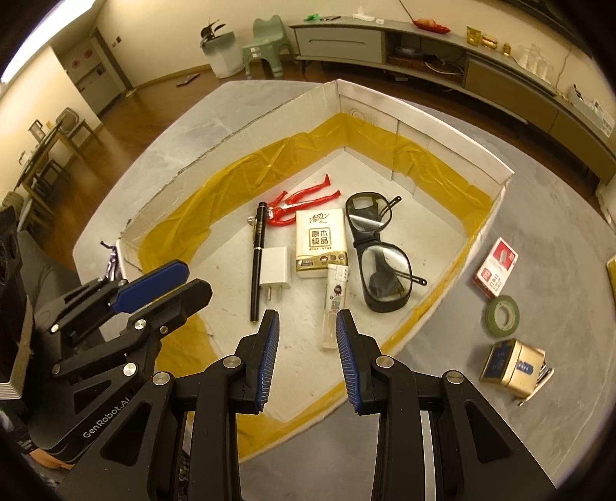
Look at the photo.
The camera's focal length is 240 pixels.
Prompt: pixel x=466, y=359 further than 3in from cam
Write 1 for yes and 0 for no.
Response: 1

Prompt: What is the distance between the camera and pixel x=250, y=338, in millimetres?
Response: 95mm

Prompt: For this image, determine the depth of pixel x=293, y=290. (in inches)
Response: 10.0in

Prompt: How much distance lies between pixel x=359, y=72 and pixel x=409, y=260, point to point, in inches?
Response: 68.3in

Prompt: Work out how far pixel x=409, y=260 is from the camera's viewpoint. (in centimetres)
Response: 24.3cm

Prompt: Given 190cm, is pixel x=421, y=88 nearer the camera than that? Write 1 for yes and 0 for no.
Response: 1

